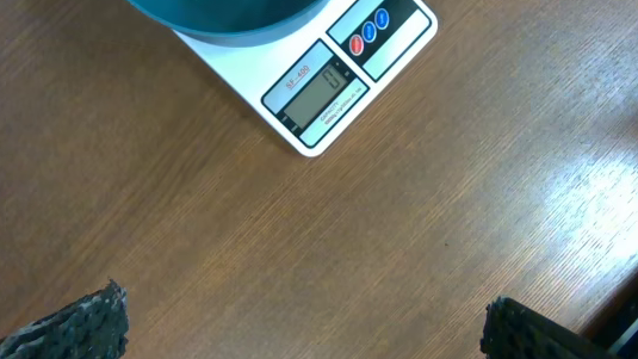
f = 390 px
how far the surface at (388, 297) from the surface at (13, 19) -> 15.4 in
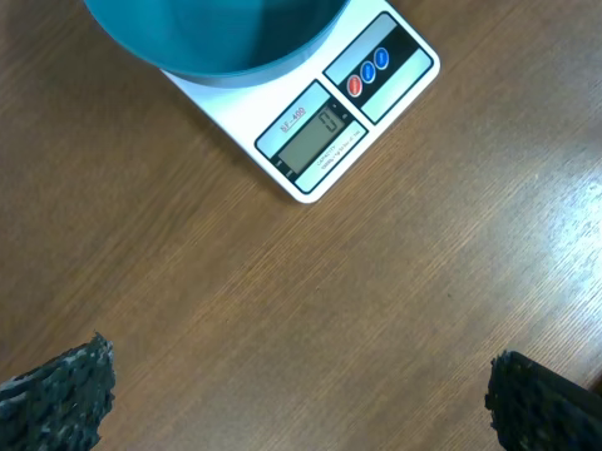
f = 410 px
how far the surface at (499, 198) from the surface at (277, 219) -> 6.8 in
